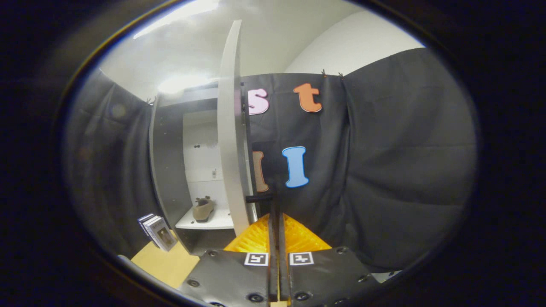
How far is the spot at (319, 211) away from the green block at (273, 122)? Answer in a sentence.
I'd need a view that shows the green block, and this one doesn't.
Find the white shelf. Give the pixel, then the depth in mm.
(213, 221), 463 millimeters
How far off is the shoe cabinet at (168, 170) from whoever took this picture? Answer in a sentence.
The shoe cabinet at (168, 170) is at a depth of 452 millimeters.
